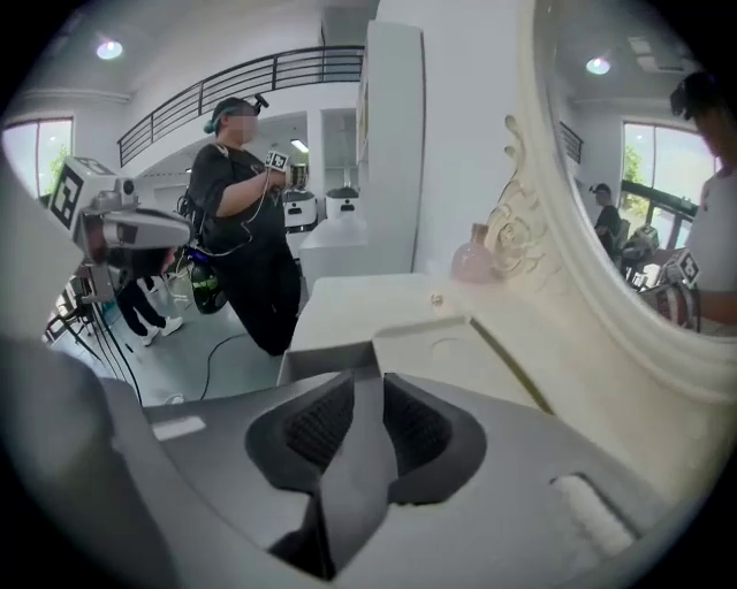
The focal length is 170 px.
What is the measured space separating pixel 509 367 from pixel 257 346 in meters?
1.555

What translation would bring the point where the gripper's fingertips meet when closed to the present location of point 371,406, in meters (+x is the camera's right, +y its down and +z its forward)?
(0.012, 0.095, 0.091)

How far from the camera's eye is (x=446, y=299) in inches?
12.45

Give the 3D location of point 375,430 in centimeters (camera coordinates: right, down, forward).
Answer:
(1.0, 16.5, 17.3)

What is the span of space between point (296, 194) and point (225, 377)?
198.4cm

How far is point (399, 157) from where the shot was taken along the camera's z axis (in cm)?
64.6

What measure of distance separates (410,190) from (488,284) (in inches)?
24.59

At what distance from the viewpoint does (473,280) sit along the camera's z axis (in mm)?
297

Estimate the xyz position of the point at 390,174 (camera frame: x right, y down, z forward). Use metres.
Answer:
(0.106, -0.518, 0.685)

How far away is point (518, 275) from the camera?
0.857ft

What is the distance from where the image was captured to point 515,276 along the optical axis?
10.59 inches

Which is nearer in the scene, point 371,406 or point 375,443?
point 375,443

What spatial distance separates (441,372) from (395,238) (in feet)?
2.505

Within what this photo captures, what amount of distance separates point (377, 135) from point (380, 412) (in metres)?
0.906

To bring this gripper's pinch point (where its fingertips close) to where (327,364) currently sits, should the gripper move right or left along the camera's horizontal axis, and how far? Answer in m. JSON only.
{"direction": "left", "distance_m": 0.046}

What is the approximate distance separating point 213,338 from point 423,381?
6.309 feet

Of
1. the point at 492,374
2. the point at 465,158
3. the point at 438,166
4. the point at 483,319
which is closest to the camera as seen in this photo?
the point at 492,374

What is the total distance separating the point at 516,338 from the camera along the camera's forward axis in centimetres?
18.1

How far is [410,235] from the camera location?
0.837 m

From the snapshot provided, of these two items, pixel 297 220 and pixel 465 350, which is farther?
pixel 297 220

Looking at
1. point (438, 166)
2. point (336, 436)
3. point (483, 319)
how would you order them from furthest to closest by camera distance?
point (438, 166), point (483, 319), point (336, 436)

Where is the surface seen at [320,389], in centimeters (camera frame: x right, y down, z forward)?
(-2.2, 4.6, 7.4)

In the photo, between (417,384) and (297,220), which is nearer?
(417,384)

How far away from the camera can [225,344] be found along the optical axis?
1237 millimetres

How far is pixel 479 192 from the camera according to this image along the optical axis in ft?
1.132

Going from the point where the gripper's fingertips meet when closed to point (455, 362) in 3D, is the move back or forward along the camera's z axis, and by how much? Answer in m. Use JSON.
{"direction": "forward", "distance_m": 0.069}

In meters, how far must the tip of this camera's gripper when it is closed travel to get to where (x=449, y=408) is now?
0.062
